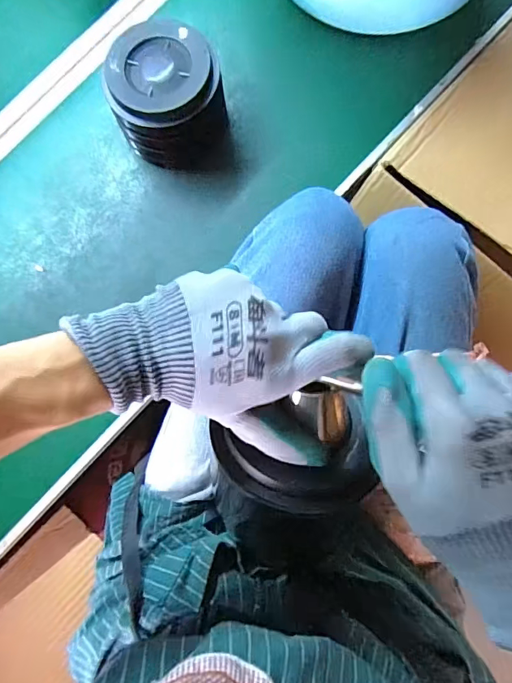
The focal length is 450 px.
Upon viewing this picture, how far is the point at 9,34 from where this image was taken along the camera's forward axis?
60.2cm

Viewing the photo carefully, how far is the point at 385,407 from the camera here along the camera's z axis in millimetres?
232

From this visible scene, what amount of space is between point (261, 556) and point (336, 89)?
535 millimetres

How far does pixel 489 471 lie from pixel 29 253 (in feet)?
1.696

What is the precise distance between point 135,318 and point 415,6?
520mm

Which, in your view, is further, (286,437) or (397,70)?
(397,70)

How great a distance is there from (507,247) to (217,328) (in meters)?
0.385

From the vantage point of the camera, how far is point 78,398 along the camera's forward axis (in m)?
0.231

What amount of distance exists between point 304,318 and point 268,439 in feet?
0.256

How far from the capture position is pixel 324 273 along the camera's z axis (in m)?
0.387

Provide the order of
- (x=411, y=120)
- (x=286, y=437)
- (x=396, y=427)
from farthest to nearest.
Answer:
(x=411, y=120) → (x=286, y=437) → (x=396, y=427)

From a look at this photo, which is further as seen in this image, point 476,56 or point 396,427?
point 476,56

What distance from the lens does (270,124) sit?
21.68 inches

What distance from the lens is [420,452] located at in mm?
230

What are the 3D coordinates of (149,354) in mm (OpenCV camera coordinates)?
(-60, 7, 251)

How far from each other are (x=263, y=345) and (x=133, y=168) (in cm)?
39.8

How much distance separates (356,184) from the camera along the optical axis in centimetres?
51.9

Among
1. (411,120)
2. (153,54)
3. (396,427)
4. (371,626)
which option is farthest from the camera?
(411,120)

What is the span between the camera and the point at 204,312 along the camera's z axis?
9.83 inches

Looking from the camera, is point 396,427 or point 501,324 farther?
point 501,324

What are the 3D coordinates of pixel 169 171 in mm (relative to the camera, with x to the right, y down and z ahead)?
(-104, -206, 541)

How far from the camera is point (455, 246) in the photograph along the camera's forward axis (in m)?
0.388

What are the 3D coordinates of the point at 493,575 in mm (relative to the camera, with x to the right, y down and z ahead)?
(118, 116, 222)
